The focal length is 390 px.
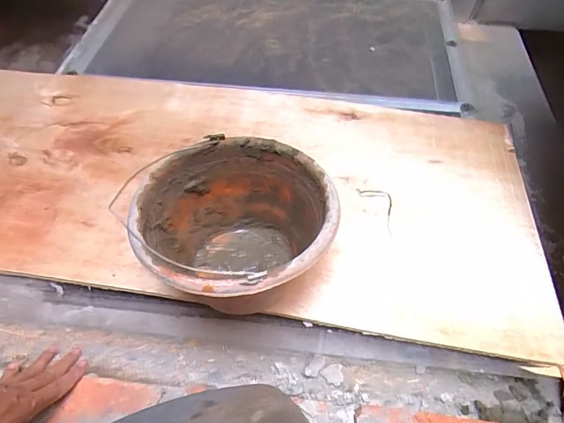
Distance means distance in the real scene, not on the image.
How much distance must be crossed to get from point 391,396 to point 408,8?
109.8 cm

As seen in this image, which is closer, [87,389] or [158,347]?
[87,389]

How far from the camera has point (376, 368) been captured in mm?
617

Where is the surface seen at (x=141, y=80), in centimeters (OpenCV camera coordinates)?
(-32.0, -29.9, 88.4)

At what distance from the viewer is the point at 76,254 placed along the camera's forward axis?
63.3 centimetres

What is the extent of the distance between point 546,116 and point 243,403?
1037 mm

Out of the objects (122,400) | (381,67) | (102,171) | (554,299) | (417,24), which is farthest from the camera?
(417,24)

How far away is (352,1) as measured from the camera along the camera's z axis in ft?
4.012

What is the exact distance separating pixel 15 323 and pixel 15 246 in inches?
4.85

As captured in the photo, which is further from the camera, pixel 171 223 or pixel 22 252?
pixel 22 252

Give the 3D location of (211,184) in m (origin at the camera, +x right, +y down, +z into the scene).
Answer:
(-0.106, -0.041, 0.584)

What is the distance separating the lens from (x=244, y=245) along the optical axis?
0.648 m

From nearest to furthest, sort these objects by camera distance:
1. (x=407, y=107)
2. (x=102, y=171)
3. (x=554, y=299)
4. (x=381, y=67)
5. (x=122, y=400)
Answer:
(x=122, y=400) < (x=554, y=299) < (x=102, y=171) < (x=407, y=107) < (x=381, y=67)

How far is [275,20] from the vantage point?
1.085m

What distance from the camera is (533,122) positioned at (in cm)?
98.5

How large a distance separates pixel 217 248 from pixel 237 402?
0.292 metres

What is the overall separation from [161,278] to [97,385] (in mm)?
202

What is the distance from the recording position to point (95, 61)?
36.83 inches

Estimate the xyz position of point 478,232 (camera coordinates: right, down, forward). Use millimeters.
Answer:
(336, 37, 663)

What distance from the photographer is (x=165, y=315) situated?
0.637m

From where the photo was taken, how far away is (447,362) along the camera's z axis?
1.836 ft

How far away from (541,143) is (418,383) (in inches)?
27.38

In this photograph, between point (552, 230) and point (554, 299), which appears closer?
point (554, 299)
